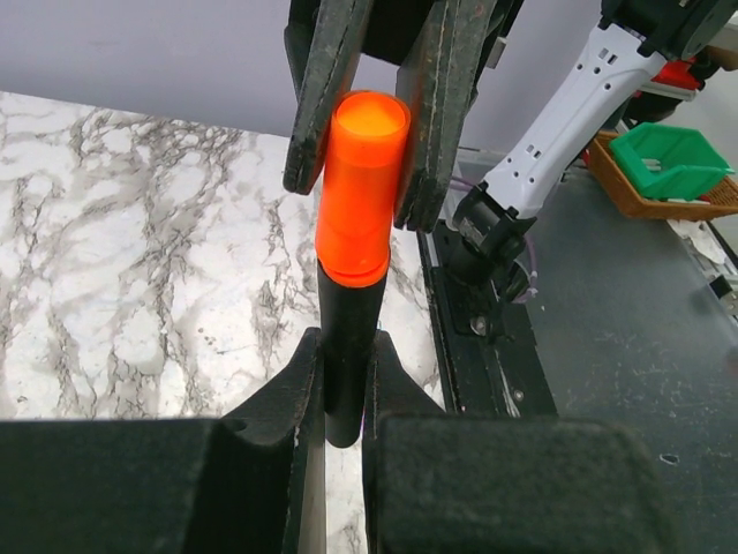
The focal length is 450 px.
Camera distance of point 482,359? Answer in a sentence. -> I'd estimate 55.9 centimeters.
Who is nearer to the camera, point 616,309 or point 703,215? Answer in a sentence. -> Point 616,309 is nearer the lens.
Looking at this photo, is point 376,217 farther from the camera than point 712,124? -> No.
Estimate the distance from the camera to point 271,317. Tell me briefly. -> Close to 52.5 centimeters.
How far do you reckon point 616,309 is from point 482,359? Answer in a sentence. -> I'd say 26.0 centimeters.
